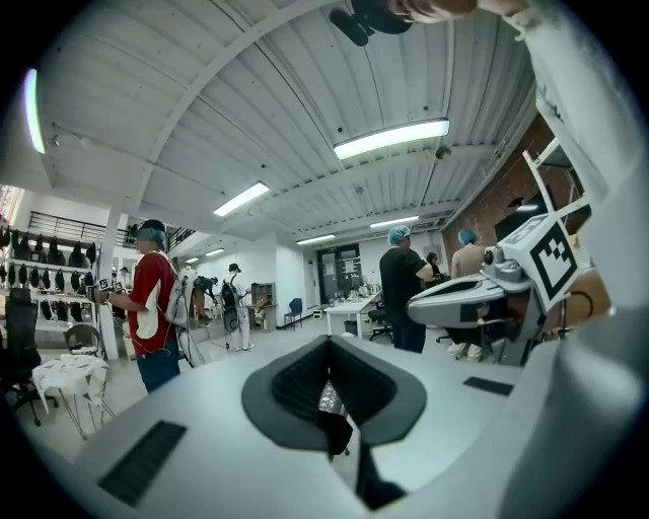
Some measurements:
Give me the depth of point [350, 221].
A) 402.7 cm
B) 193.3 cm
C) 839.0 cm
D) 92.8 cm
A) 402.7 cm

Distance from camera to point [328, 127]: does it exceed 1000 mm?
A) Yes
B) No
A) Yes

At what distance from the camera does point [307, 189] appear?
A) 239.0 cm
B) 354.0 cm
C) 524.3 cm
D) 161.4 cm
A) 239.0 cm

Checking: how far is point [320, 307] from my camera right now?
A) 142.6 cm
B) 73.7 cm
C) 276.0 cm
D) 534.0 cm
D) 534.0 cm

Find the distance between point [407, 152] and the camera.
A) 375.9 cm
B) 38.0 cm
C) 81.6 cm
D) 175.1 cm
D) 175.1 cm

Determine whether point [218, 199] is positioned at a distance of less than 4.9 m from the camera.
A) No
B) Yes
B) Yes

